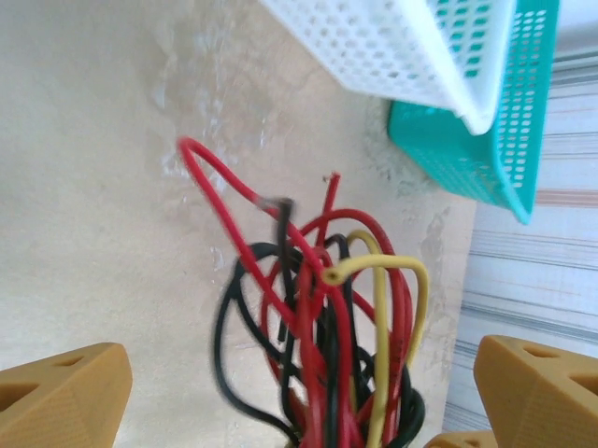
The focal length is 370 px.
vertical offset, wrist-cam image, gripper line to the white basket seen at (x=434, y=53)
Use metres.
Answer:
up by 0.069 m
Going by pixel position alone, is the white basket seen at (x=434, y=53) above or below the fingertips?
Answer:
above
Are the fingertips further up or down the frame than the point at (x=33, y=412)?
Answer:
up
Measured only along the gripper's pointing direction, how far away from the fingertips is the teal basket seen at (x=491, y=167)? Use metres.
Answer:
0.206 m
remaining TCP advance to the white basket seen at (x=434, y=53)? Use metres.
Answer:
0.110 m
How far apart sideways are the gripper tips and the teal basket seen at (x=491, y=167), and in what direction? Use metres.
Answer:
right by 0.151 m
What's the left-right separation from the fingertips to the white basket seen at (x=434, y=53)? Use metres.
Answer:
right by 0.061 m
